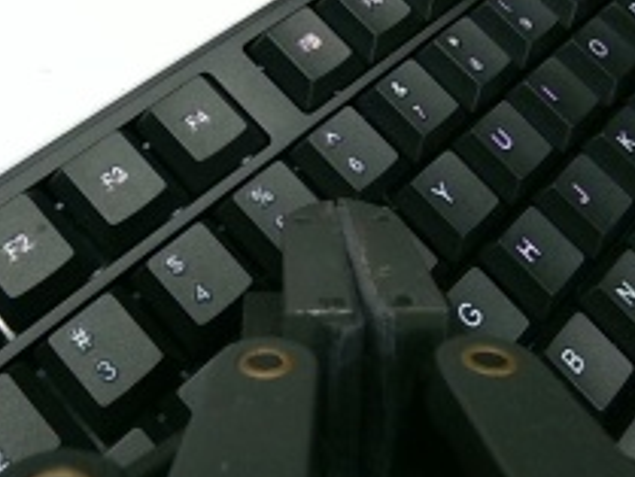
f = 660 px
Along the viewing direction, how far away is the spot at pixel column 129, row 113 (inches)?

Maybe 4.6 in.

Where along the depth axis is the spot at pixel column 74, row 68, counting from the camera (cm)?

About 14.1 cm.

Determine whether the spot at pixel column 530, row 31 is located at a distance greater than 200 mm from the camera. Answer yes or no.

No.

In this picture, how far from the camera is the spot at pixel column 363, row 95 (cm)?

13.0 cm.

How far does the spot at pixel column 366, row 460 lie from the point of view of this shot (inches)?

3.2 in.

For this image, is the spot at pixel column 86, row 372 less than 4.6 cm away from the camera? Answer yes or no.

No.

